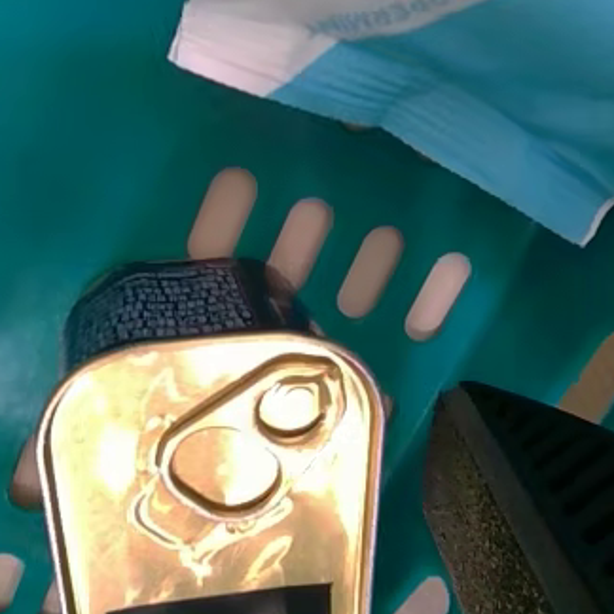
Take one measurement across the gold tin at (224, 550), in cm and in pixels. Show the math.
Real size ≈ 5.6 cm
Opposite edges: (57, 573), (374, 530)
Apparent size = √((374 - 57)² + (573 - 530)²) = 320 px
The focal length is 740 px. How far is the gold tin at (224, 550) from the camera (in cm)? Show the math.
Distance = focal length × real size / apparent size = 740 × 5.6 / 320 = 12.9 cm
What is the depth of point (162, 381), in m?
0.114
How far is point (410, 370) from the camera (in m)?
0.176
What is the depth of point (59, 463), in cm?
11.8
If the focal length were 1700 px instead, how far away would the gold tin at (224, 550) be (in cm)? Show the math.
Distance = focal length × real size / apparent size = 1700 × 5.6 / 320 = 29.8 cm
